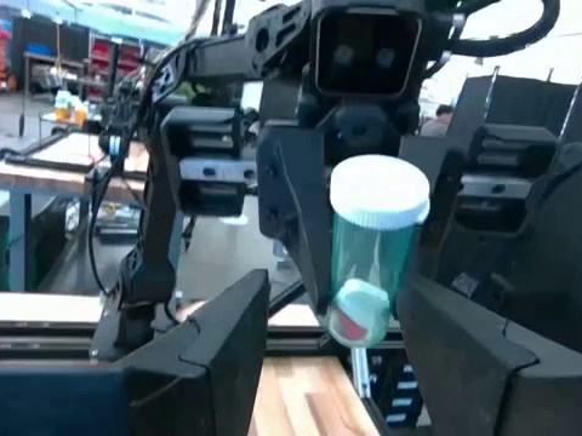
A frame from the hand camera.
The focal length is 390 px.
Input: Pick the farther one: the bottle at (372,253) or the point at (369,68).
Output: point at (369,68)
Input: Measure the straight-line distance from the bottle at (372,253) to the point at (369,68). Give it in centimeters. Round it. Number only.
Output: 12
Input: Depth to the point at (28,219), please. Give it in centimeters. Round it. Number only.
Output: 154
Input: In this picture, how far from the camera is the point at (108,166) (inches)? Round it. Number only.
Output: 69
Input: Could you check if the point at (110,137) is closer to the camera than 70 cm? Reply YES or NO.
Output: NO
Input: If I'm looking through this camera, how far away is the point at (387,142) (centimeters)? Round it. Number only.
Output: 20
